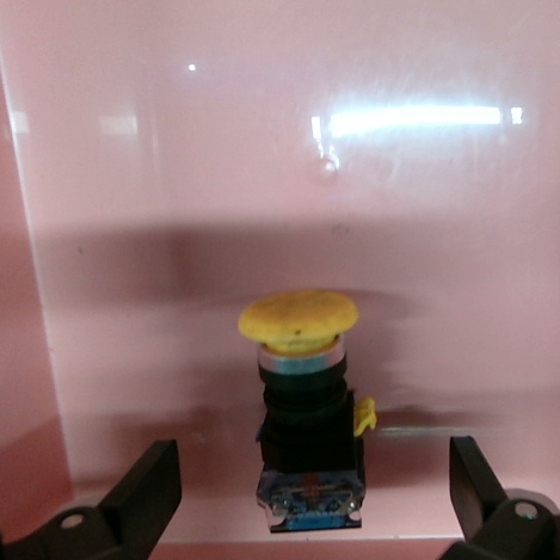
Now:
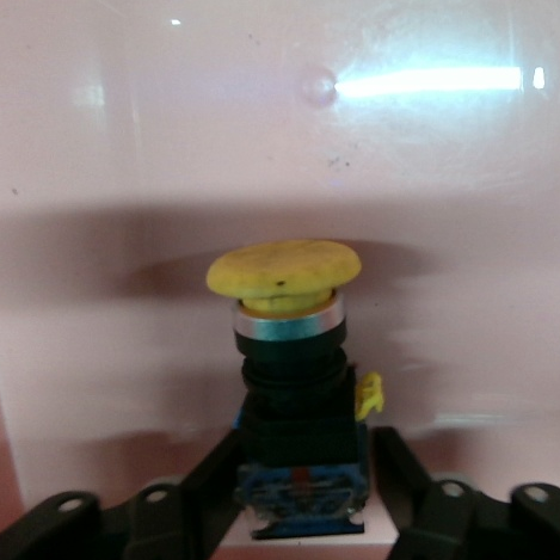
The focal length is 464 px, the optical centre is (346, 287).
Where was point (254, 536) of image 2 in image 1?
[272, 530]
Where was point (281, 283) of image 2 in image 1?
[298, 332]
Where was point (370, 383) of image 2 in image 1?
[366, 406]
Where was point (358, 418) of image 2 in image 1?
[356, 434]
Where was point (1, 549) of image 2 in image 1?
on the gripper
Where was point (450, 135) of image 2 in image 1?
[429, 208]
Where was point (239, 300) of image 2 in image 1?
[264, 343]
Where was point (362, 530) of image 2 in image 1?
[359, 525]
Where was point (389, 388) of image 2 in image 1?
[381, 408]
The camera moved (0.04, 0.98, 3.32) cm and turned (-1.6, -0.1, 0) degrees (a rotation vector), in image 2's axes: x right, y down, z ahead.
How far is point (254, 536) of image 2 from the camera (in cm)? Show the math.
Same point in image 1: (272, 530)
Lens distortion: small
Without the rotation = (272, 530) rotated by (1.6, 0.1, 0) degrees = (274, 514)
Disparity in y = 514 − 536 = -22 px
Pixels from centre = 514 − 287 = 227 px
Depth = (focal length × move down − pixels from centre × move ahead) ÷ disparity = (464 × 0.98 − 227 × 3.32) ÷ (-22) = (454.72 − 753.64) ÷ (-22) = -298.92 ÷ (-22) = 13.6 cm
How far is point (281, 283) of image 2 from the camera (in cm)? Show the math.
Same point in image 1: (298, 332)
Lens distortion: small
Without the rotation = (298, 332) rotated by (1.6, 0.1, 0) degrees = (299, 319)
Disparity in y = 319 − 283 = 36 px
Pixels from centre = 319 − 287 = 32 px
Depth = (focal length × move down − pixels from centre × move ahead) ÷ disparity = (464 × 0.98 − 32 × 3.32) ÷ 36 = (454.72 − 106.24) ÷ 36 = 348.48 ÷ 36 = 9.7 cm
